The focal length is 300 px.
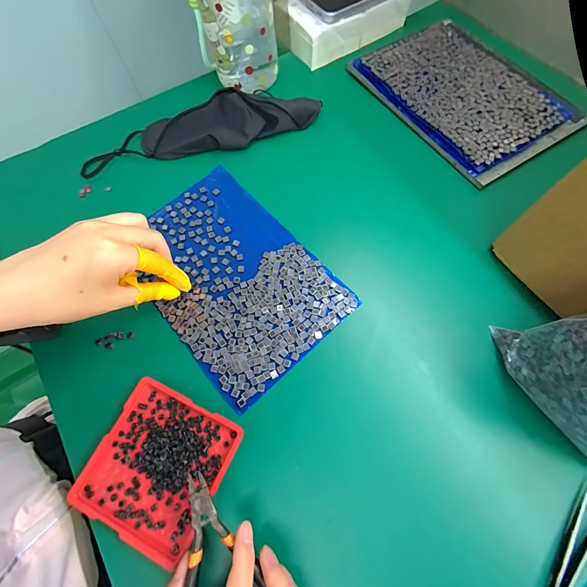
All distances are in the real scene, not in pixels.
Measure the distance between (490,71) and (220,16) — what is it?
33.9 centimetres

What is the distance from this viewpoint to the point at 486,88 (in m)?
0.37

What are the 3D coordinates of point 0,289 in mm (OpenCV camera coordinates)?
(-191, -2, 193)

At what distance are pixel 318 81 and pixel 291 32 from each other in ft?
0.23

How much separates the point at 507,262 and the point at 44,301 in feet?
1.24

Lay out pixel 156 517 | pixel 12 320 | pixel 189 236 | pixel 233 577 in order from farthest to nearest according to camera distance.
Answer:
pixel 189 236 > pixel 156 517 > pixel 12 320 > pixel 233 577

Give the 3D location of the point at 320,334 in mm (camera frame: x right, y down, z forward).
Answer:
(24, 38, 270)

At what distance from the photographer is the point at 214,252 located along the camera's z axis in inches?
12.07

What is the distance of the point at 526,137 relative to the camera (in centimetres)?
33.8

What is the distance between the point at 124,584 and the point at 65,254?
0.23 m

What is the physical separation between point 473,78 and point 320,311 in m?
0.37

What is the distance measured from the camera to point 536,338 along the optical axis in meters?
0.23

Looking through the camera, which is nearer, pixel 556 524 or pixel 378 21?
pixel 556 524

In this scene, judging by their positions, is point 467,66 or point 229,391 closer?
point 229,391

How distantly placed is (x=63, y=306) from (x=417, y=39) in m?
0.53

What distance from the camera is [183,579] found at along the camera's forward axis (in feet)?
0.62

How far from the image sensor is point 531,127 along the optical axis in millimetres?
343

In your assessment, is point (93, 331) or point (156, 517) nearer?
point (156, 517)

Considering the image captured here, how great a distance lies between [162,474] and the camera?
231 millimetres

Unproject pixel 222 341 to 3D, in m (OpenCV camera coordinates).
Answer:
(-0.065, 0.044, 0.270)

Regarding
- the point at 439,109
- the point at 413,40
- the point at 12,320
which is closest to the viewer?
the point at 12,320

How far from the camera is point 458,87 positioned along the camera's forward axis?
36.9 centimetres

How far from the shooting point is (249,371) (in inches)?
10.23
